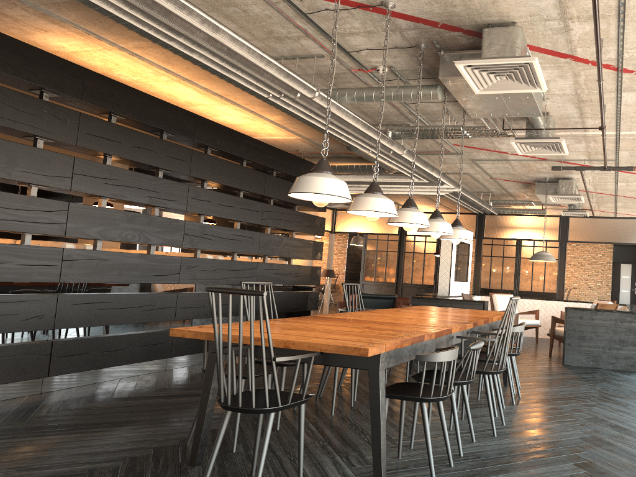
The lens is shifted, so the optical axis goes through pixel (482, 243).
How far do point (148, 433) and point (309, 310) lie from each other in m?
4.56

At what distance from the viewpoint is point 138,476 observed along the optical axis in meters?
2.73

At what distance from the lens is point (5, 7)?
4.16m

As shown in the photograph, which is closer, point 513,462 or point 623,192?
point 513,462

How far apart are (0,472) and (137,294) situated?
2.56 metres

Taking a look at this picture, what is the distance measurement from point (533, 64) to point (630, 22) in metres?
0.80

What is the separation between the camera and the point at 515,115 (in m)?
5.36

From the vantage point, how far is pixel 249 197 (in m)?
8.21

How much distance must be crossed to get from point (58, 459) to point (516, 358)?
5.75 meters

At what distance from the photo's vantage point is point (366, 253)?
1410cm

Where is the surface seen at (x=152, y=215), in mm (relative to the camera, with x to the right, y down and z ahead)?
(-3260, -276, 5113)

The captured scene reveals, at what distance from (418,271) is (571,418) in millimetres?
9570

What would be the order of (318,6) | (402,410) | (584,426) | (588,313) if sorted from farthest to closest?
(588,313), (584,426), (318,6), (402,410)

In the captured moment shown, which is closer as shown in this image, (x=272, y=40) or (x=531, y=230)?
(x=272, y=40)

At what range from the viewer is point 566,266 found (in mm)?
16419

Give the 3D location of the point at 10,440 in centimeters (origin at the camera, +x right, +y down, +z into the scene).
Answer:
(-285, 119, 313)

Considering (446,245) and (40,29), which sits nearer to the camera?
(40,29)

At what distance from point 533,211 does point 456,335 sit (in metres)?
8.97

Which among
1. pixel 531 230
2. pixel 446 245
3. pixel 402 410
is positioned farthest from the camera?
pixel 531 230

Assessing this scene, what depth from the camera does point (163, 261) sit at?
526cm

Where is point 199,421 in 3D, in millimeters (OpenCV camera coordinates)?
(-1587, 1002, 2913)

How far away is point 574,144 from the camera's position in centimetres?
718

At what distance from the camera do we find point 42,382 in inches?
167
